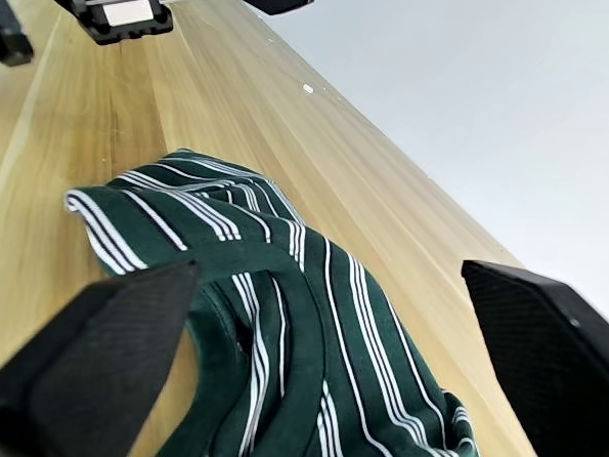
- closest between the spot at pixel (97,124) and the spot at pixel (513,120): spot at pixel (97,124)
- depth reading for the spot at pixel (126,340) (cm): 7
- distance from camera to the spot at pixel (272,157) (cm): 39
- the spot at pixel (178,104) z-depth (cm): 36
